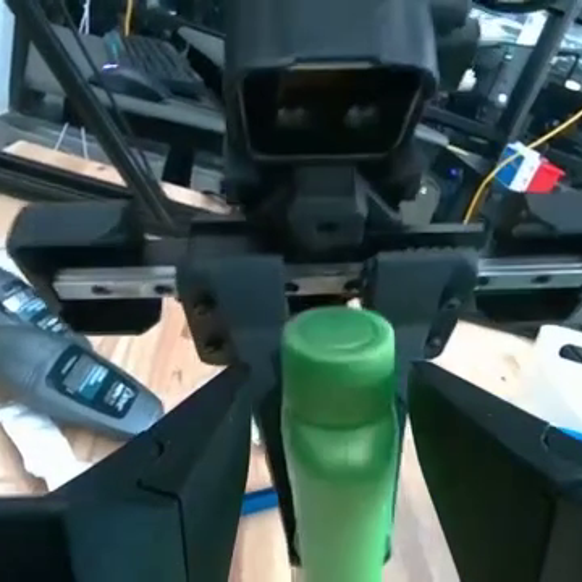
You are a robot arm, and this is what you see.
camera range to the green bottle ... 100 millimeters.
